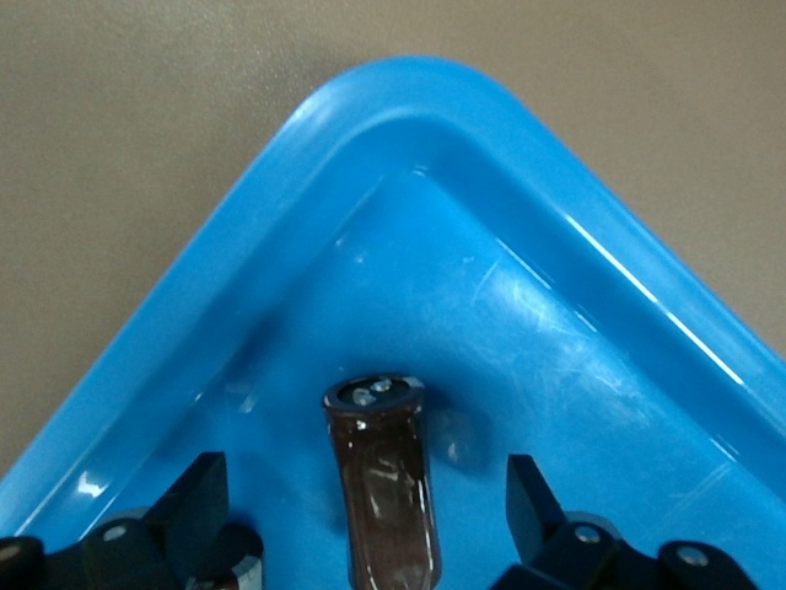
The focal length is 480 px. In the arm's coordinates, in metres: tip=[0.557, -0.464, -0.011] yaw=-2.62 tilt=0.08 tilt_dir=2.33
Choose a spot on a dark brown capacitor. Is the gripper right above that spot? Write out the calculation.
Dark brown capacitor: pixel (375, 412)
Where the gripper would land: (367, 480)
Error right in the picture ≈ 0.005 m
Error up in the picture ≈ 0.039 m
Picture right, in the arm's axes = (cos(yaw), sin(yaw)) = (cos(-2.62), sin(-2.62)) = (-0.867, -0.498)
Picture up, in the arm's axes = (-sin(yaw), cos(yaw)) = (0.498, -0.867)
Move = error right × picture right + error up × picture up = 0.005 × (-0.867, -0.498) + 0.039 × (0.498, -0.867) = (0.015, -0.036) m
New position = tip + move = (0.557, -0.464) + (0.015, -0.036) = (0.572, -0.500) m
Length of the move = √(0.015² + (-0.036)²) = 0.039 m
Lined up (within 0.02 m)? 0.039 ≥ 0.02, so no
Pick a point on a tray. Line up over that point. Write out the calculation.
Tray: pixel (413, 230)
Where the gripper would land: (367, 480)
Error right in the picture ≈ 0.017 m
Error up in the picture ≈ 0.085 m
Picture right, in the arm's axes = (cos(yaw), sin(yaw)) = (cos(-2.62), sin(-2.62)) = (-0.867, -0.498)
Picture up, in the arm's axes = (-sin(yaw), cos(yaw)) = (0.498, -0.867)
Move = error right × picture right + error up × picture up = 0.017 × (-0.867, -0.498) + 0.085 × (0.498, -0.867) = (0.028, -0.082) m
New position = tip + move = (0.557, -0.464) + (0.028, -0.082) = (0.585, -0.546) m
Length of the move = √(0.028² + (-0.082)²) = 0.087 m
Lined up already (within 0.02 m)? 0.087 ≥ 0.02, so no
